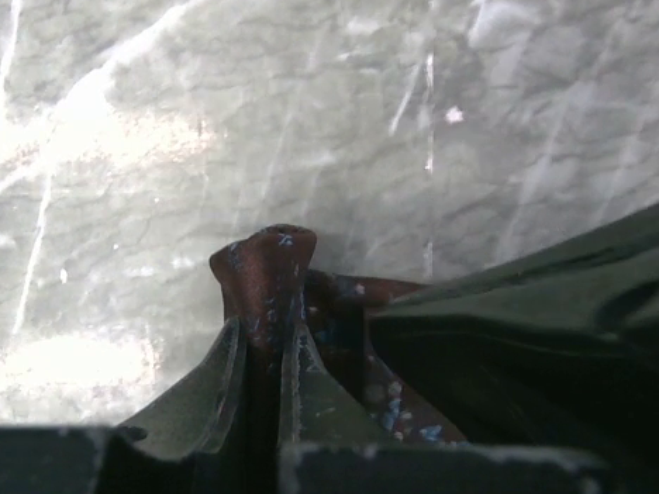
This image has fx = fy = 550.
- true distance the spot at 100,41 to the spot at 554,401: 16.6 centimetres
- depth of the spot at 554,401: 8.6 centimetres
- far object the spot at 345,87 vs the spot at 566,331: The spot at 345,87
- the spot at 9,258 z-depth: 17.6 centimetres
